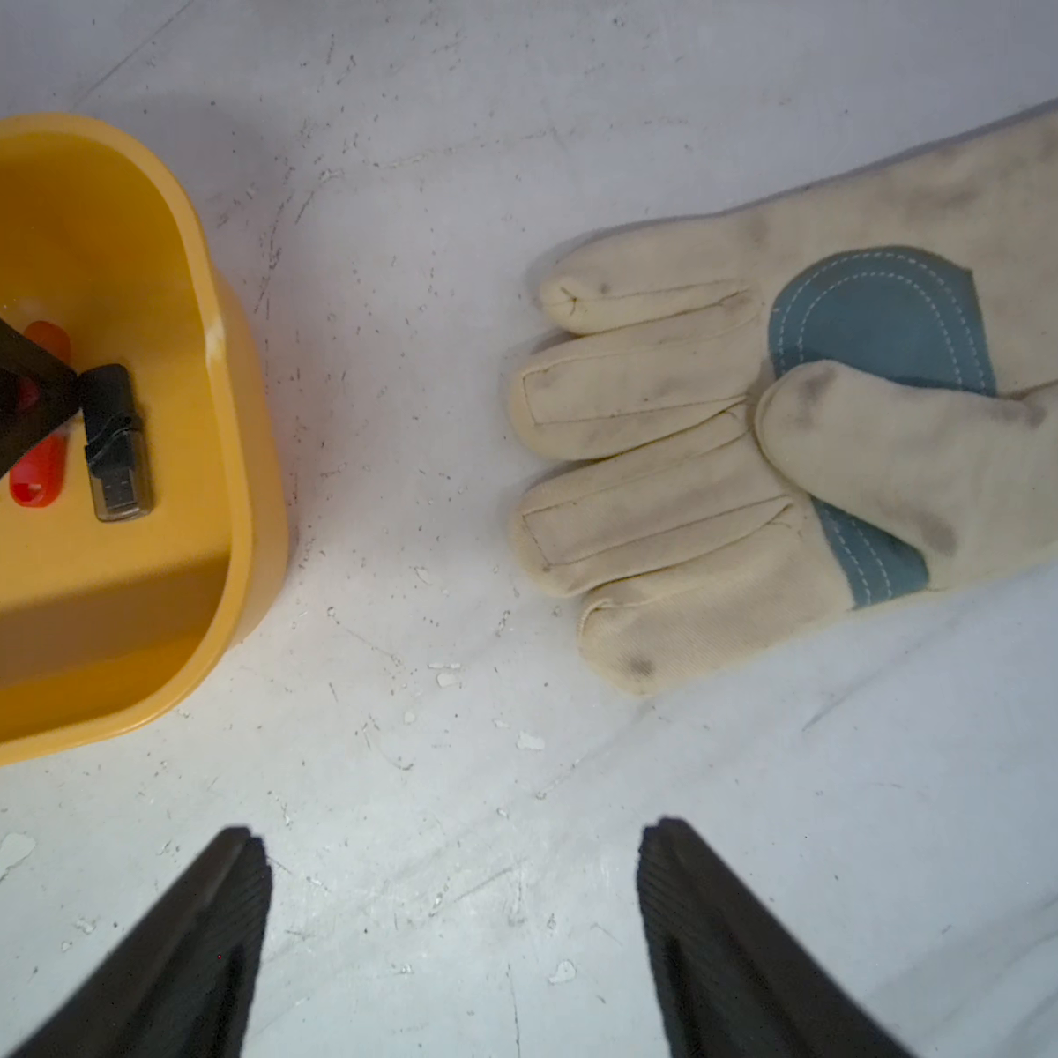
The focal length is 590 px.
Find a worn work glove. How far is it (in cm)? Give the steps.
Pixel: (907, 376)
Opposite edges: (815, 186), (952, 588)
Size in the image = √((952 - 815)² + (588 - 186)²) = 425 px
Actual size ≈ 13.5 cm
Depth = focal length · actual size / size in the image = 590 · 13.5 / 425 = 18.7 cm
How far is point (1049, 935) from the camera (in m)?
0.194
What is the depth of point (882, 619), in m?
0.204
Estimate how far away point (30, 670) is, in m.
0.227
